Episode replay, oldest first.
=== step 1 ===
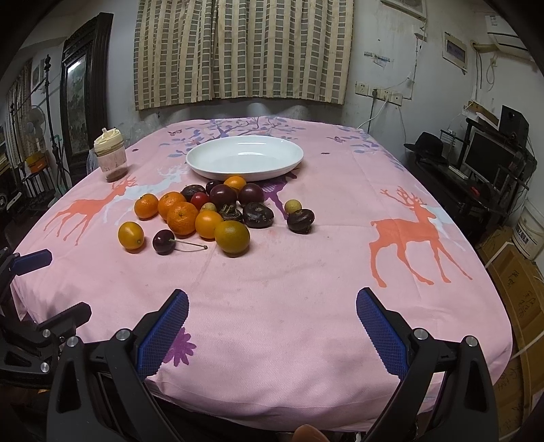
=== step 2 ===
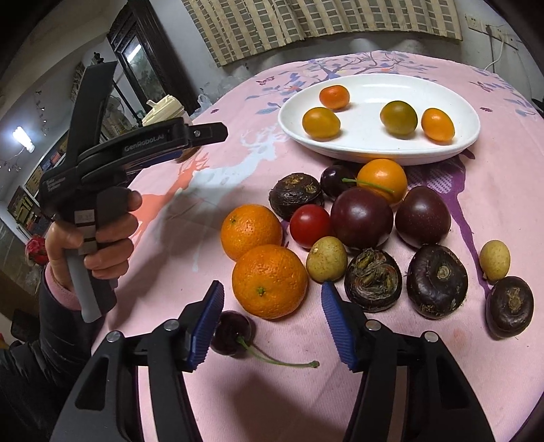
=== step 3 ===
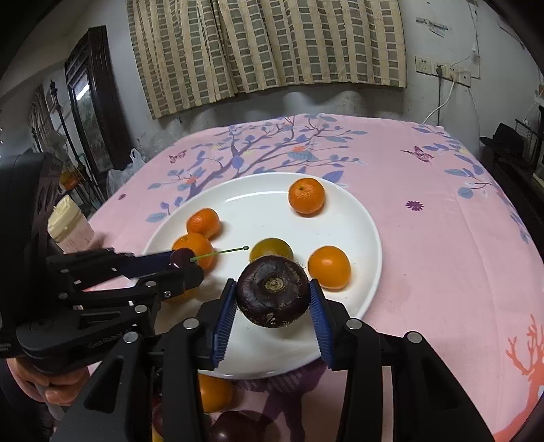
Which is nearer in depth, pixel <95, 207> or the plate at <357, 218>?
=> The plate at <357, 218>
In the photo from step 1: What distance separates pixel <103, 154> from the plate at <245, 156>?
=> 35.7 centimeters
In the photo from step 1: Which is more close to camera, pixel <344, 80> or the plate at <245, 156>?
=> The plate at <245, 156>
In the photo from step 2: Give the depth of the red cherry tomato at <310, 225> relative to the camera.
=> 13.1 centimeters
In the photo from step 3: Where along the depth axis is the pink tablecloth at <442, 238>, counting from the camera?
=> 18.6 centimeters
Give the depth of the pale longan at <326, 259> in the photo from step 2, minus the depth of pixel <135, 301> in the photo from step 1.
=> -5.0 centimeters
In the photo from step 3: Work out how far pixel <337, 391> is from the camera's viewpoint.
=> 11.7 centimeters
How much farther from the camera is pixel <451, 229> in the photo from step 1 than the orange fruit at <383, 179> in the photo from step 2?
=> 15.8 centimeters
